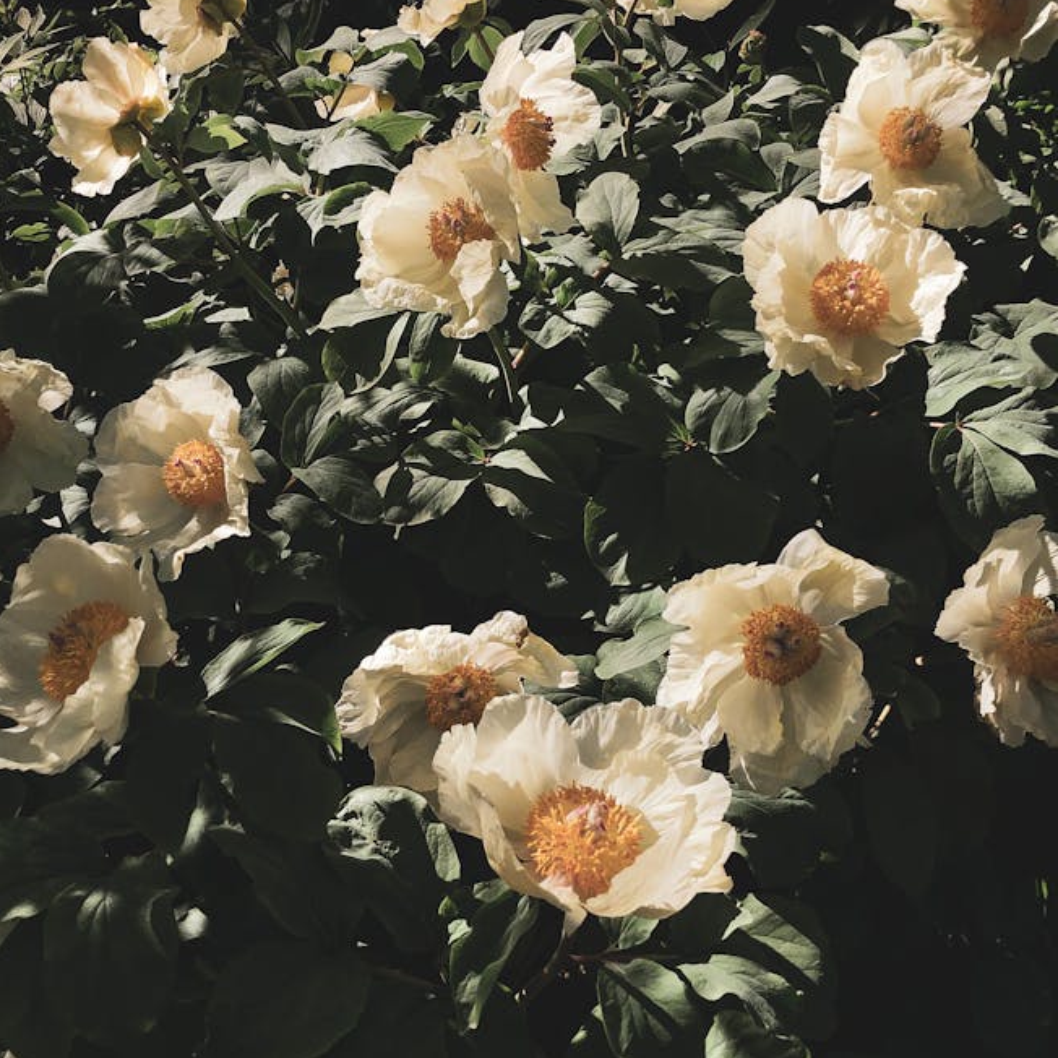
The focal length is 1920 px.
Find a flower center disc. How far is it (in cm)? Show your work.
Position in the image: (581, 838)
Opposite edges: (526, 828), (640, 847)
Apparent size = √((640 - 526)² + (847 - 828)²) = 116 px
Real size ≈ 4.5 cm
Depth = focal length · real size / apparent size = 1920 · 4.5 / 116 = 74.5 cm
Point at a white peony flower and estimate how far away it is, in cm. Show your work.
Position in the image: (589, 805)
Opposite edges: (437, 756), (729, 851)
Apparent size = √((729 - 437)² + (851 - 756)²) = 307 px
Real size ≈ 12.2 cm
Depth = focal length · real size / apparent size = 1920 · 12.2 / 307 = 76.3 cm
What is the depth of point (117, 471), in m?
0.945
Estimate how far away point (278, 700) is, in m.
0.865
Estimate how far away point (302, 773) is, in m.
0.839
